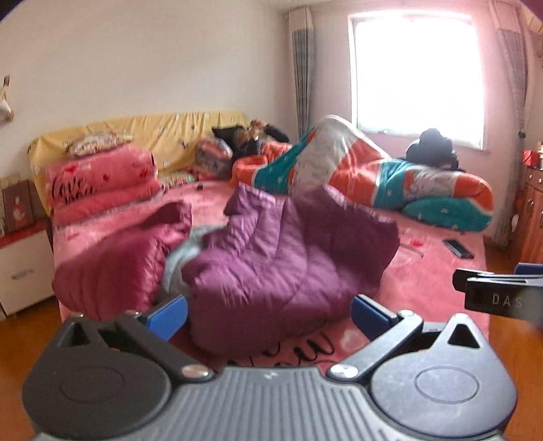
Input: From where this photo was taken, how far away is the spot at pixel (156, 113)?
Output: It's about 1.585 m away.
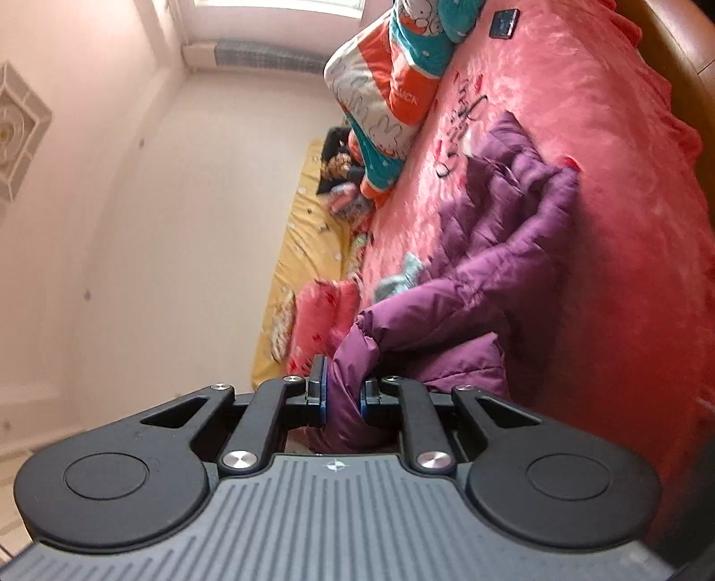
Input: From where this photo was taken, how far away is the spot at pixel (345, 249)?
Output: It's about 2.041 m away.
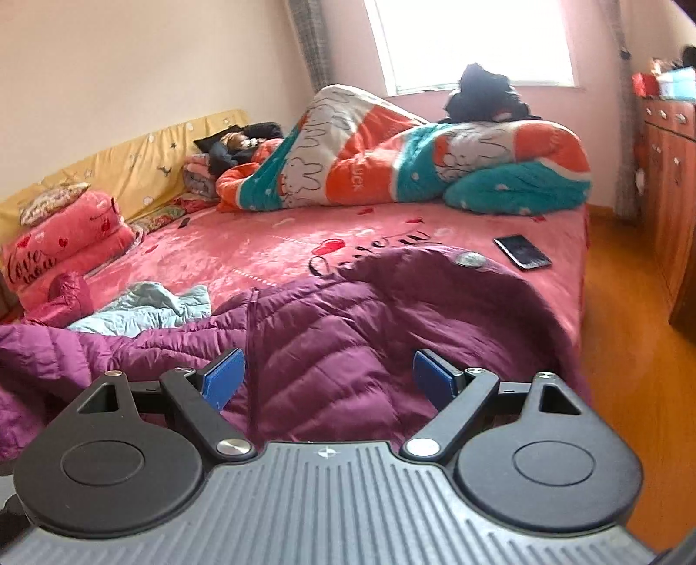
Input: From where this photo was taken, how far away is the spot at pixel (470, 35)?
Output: It's about 1.404 m away.
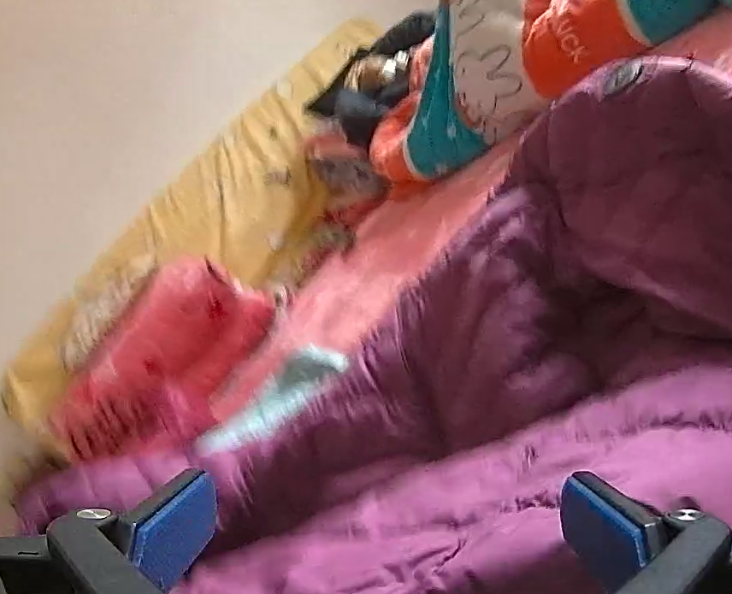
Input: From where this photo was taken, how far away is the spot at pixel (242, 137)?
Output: It's about 1.980 m away.
